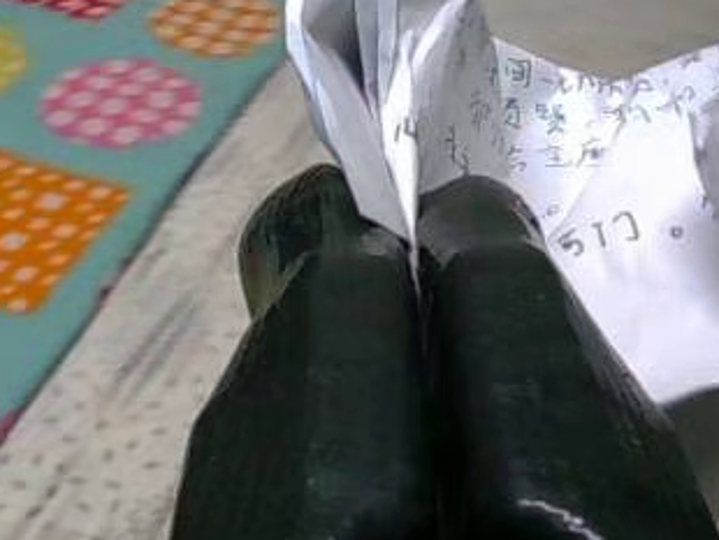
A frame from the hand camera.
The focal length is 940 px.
Give me the range from the camera to the crumpled white paper at <578, 154>.
(A) 0.27m (B) 0.40m (C) 0.13m (D) 0.19m
-> (C)
At what distance from the camera does pixel <15, 487> appear?
(A) 0.33m (B) 0.49m (C) 1.09m (D) 0.73m
-> (B)
Is pixel <344, 112> or pixel <683, 360> the nearer one?
(A) pixel <344, 112> (B) pixel <683, 360>
-> (A)
How far does the camera sit from pixel <485, 110>?
(A) 0.12m (B) 0.01m (C) 0.06m (D) 0.03m
-> (A)
What depth does the camera see pixel <1, 497> at?
(A) 0.93m (B) 0.49m
-> (B)
